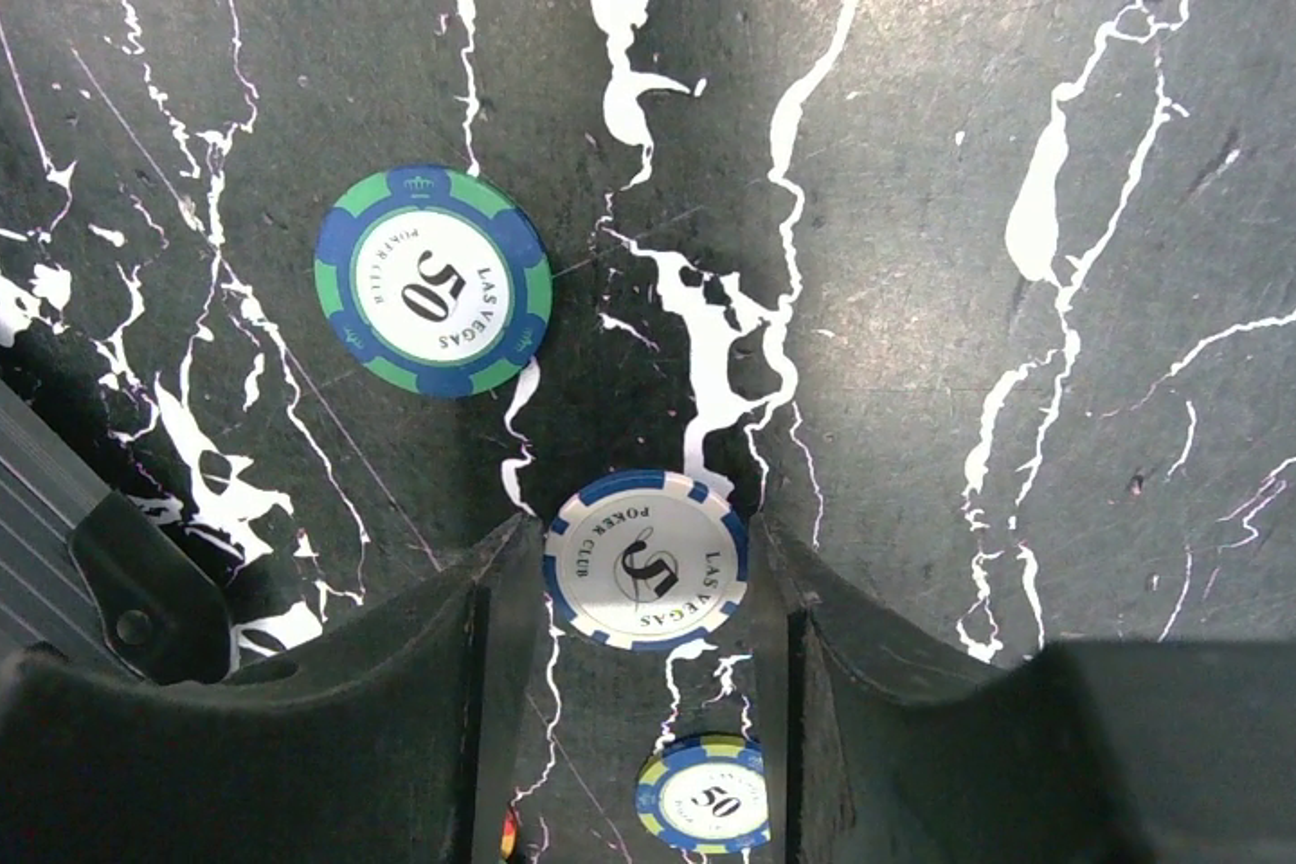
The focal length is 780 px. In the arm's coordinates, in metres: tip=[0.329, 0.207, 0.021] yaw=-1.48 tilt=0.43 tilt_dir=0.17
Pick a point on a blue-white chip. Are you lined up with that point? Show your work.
Blue-white chip: at (647, 531)
Where the gripper would land: (642, 532)
Gap right in the image ≈ 0.001 m
Gap up in the image ≈ 0.001 m
Image right, in the arm's axes = (cos(yaw), sin(yaw)) = (cos(-1.48), sin(-1.48)) = (0.091, -0.996)
Image up, in the arm's axes = (-sin(yaw), cos(yaw)) = (0.996, 0.091)
Move = gap right × image right + gap up × image up = 0.001 × (0.091, -0.996) + 0.001 × (0.996, 0.091) = (0.001, -0.001) m
Goal = tip + move = (0.329, 0.207) + (0.001, -0.001) = (0.330, 0.206) m
Length of the move = √(0.001² + (-0.001)²) = 0.001 m
Lined up (within 0.02 m)? 0.001 < 0.02, so yes
